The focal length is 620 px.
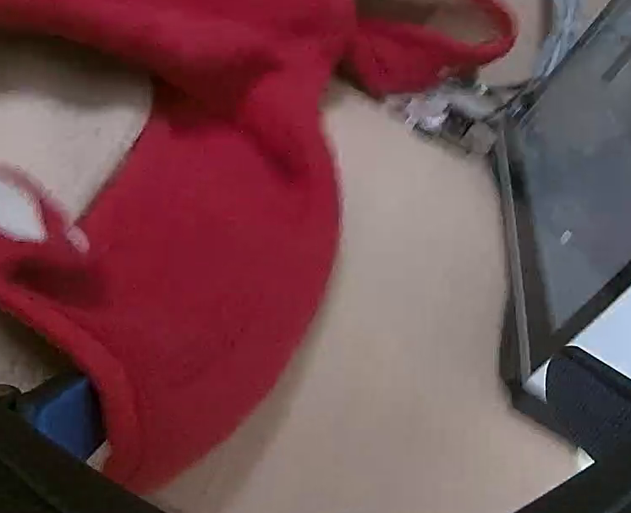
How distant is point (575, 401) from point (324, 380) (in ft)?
0.679

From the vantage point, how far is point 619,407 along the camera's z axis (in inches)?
3.73

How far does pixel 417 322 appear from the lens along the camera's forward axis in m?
0.383

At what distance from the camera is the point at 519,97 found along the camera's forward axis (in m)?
0.612

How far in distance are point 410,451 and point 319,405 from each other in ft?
0.181

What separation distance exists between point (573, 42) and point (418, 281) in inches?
12.99

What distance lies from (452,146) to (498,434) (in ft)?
1.040

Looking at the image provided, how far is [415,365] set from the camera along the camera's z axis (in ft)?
1.165

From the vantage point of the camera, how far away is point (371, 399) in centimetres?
32.0

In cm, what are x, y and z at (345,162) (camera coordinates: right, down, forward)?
(2.2, -6.9, 45.7)

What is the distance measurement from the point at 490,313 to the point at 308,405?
0.188 meters

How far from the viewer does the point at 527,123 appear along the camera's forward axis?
1.883 ft

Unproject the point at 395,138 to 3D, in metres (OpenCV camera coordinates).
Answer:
(0.068, -0.101, 0.530)

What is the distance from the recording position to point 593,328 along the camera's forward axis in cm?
27.5

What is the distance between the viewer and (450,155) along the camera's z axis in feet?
1.874

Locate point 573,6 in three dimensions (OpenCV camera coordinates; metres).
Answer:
(0.250, -0.242, 0.543)

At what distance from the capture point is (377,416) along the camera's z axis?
0.315 meters
